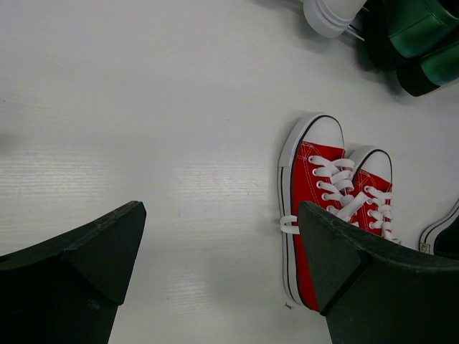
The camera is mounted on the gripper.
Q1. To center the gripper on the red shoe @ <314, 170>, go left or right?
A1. right

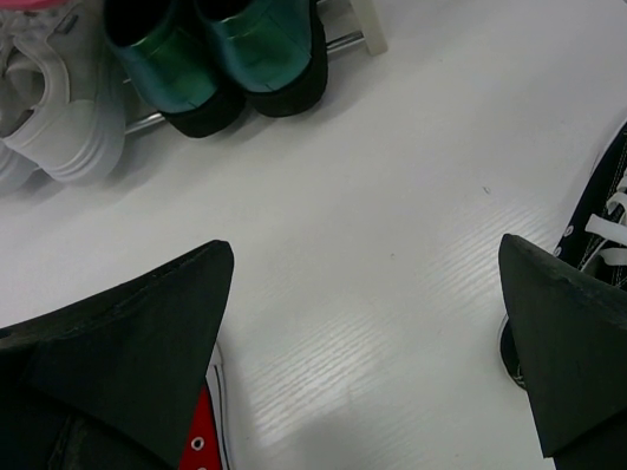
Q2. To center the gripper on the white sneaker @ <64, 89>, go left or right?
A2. left

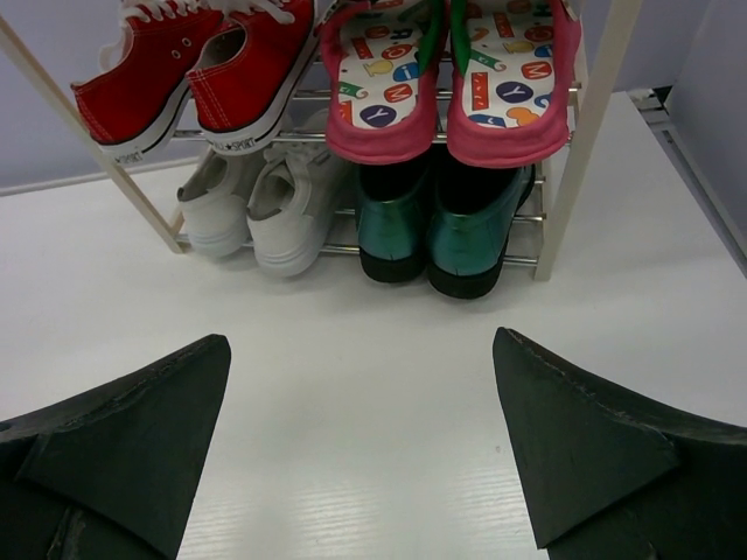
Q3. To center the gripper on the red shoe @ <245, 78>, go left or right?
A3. left

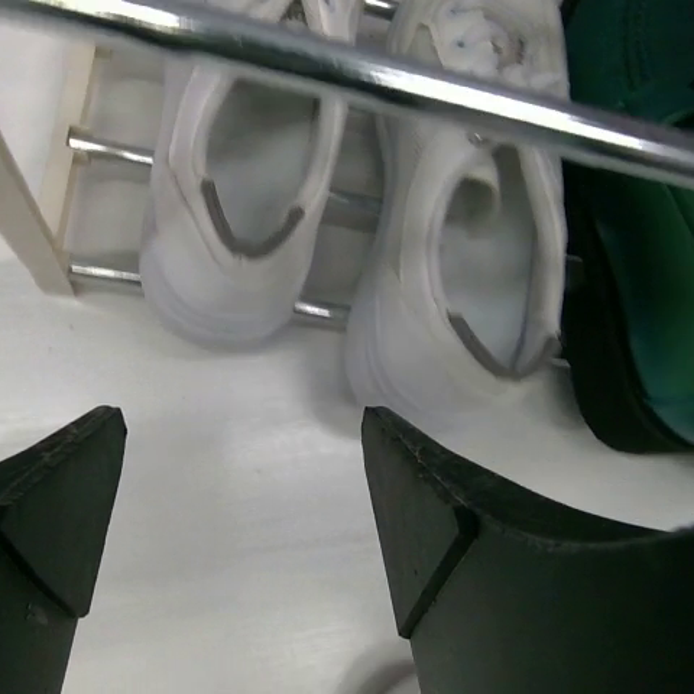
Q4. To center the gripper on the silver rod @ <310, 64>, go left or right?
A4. right

